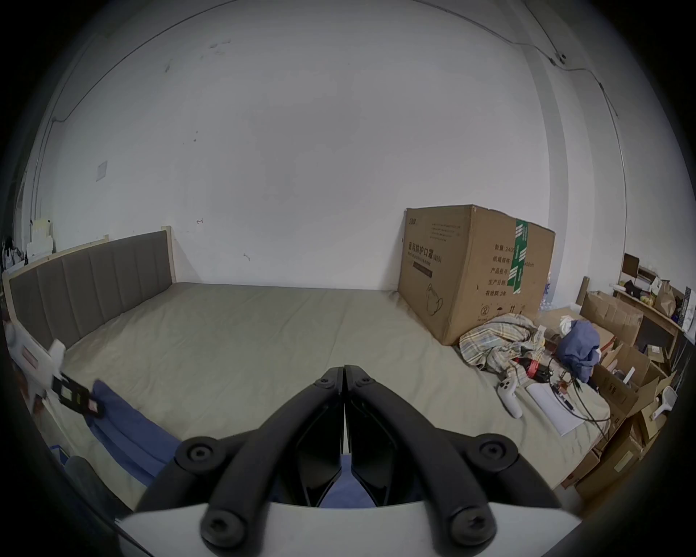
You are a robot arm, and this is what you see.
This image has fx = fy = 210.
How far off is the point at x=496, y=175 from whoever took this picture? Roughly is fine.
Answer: Roughly 42 inches from the viewpoint.
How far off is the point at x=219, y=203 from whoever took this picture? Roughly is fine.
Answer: Roughly 40 inches from the viewpoint.
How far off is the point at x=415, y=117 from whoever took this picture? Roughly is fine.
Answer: Roughly 37 inches from the viewpoint.
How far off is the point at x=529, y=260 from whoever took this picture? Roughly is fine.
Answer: Roughly 24 inches from the viewpoint.
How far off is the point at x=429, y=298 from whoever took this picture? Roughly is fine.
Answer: Roughly 32 inches from the viewpoint.
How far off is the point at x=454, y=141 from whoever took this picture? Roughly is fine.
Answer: Roughly 39 inches from the viewpoint.
